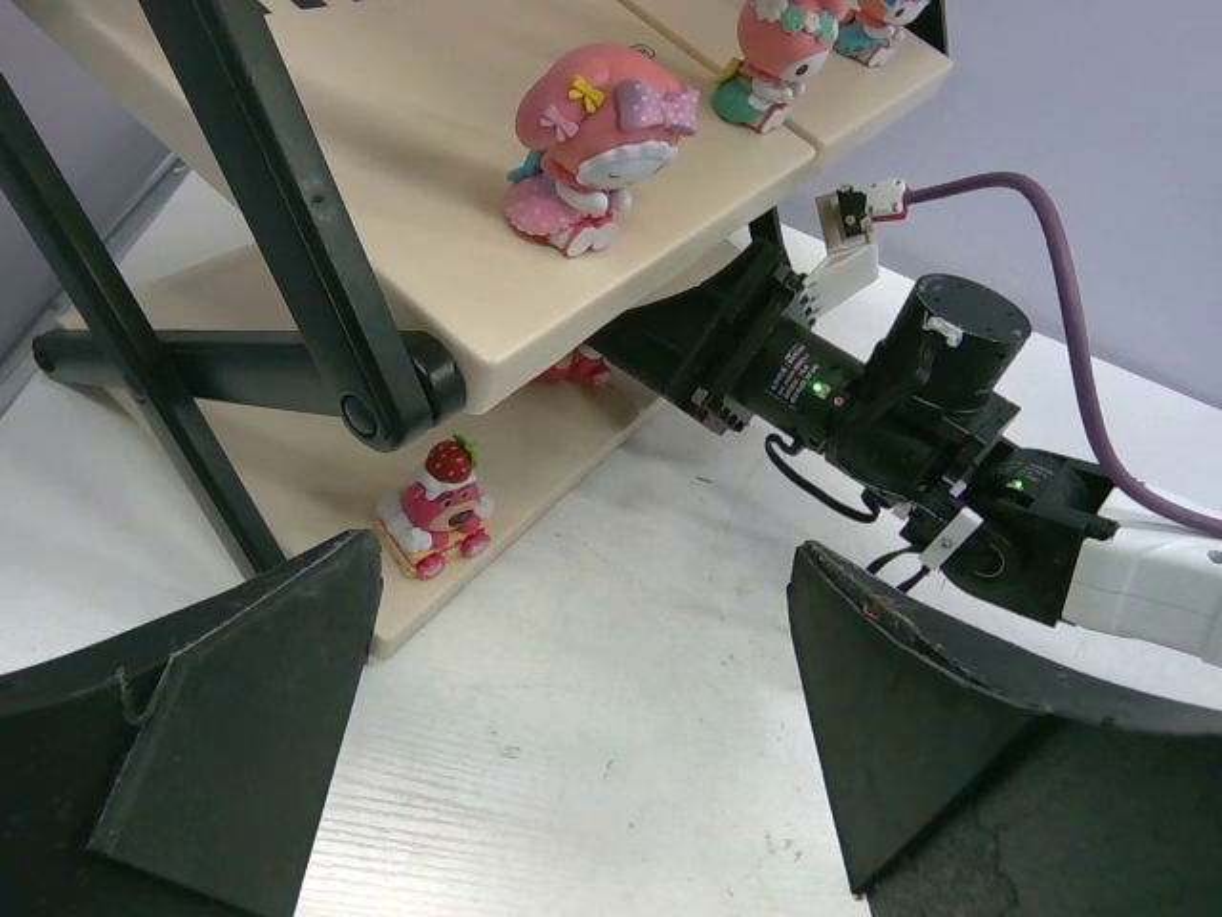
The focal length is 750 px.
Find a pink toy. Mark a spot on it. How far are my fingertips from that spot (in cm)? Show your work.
Where the fingertips would meet: pixel (581, 553), depth: about 14.9 cm
Pink toy: pixel (604, 119), depth: about 17.7 cm
Ahead = object depth - fingertip depth = 17.7 - 14.9 = 2.8 cm
Right of the fingertips: about 0.4 cm
Down from the fingertips: about -9.9 cm
Straight-line distance = sqrt(ahead^2 + right^2 + down^2) = sqrt(2.8^2 + 0.4^2 + (-9.9)^2) = 10.3 cm
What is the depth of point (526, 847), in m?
0.349
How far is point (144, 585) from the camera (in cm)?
35.0
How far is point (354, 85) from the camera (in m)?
0.236
